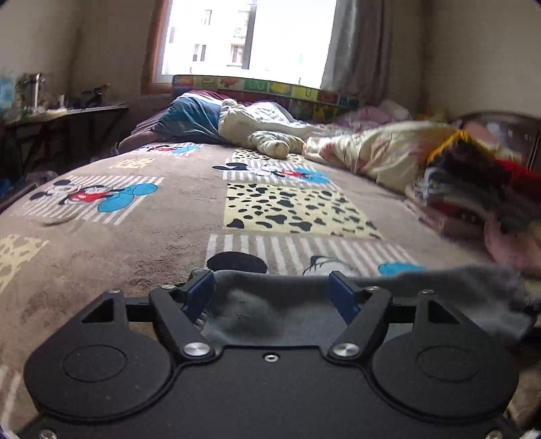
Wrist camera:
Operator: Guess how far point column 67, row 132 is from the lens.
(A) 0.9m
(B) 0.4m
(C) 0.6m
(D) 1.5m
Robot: D
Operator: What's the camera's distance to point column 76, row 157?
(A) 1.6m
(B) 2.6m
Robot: A
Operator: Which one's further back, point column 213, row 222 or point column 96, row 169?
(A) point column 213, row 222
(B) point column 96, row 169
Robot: B
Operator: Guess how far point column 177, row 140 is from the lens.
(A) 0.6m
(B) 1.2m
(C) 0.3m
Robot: B
